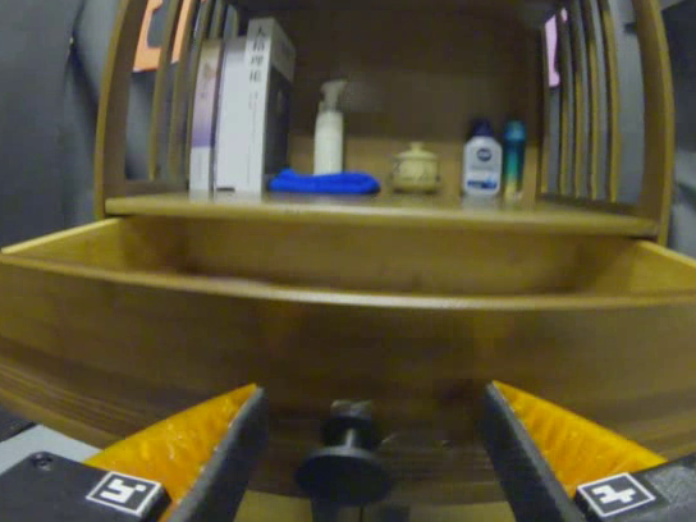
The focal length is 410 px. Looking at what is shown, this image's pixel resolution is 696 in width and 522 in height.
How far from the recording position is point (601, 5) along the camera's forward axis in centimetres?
33.0

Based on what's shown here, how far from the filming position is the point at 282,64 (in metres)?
0.540

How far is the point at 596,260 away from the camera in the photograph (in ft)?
1.168

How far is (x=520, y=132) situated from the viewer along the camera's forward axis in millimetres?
586

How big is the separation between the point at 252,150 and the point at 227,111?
73mm

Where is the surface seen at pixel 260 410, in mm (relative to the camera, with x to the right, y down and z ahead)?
(-31, 60, 134)

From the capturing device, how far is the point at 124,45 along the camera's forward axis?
0.309 m

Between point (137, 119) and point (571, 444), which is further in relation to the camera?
point (137, 119)

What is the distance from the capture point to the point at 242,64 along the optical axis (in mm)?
474

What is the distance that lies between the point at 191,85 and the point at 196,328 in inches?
18.90

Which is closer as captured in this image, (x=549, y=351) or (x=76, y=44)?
(x=549, y=351)

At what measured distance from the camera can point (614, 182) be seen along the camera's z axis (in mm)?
382

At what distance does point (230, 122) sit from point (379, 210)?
292 mm

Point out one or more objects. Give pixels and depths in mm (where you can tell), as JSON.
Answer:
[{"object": "countertop", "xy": [371, 210], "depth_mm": 333}, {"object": "blue cloth", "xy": [323, 183], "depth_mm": 523}, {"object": "white pump bottle", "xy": [329, 131], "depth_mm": 601}, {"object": "drawer", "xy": [384, 347], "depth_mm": 145}, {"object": "dark round knob", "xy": [344, 463]}, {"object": "small jar", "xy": [413, 168], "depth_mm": 574}]

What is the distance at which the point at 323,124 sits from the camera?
60.2cm

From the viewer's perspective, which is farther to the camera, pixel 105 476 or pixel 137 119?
pixel 137 119

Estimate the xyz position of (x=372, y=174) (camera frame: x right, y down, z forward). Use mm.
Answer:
(40, -161, 658)

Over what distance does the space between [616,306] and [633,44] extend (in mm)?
1120
